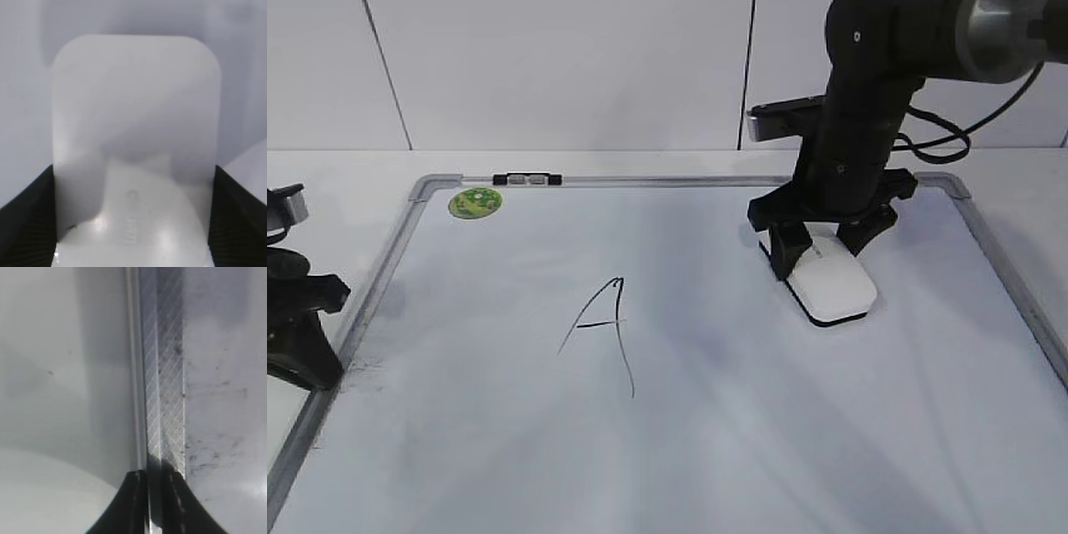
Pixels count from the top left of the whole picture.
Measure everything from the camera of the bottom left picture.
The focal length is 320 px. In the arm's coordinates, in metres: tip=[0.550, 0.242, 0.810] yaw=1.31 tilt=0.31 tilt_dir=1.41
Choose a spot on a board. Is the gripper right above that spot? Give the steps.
Board: pixel (213, 448)
Where the gripper would land: (152, 500)
Error right in the image ≈ 0.023 m
Error up in the image ≈ 0.021 m
Image right, in the arm's axes = (cos(yaw), sin(yaw)) = (cos(1.31), sin(1.31)) = (0.258, 0.966)
Image up, in the arm's axes = (-sin(yaw), cos(yaw)) = (-0.966, 0.258)
Move = error right * image right + error up * image up = 0.023 * (0.258, 0.966) + 0.021 * (-0.966, 0.258) = (-0.014, 0.028) m
Goal = tip + move = (0.550, 0.242) + (-0.014, 0.028) = (0.536, 0.270) m
Length of the move = sqrt((-0.014)^2 + 0.028^2) = 0.031 m
Lined up (within 0.02 m)? 0.031 >= 0.02, so no
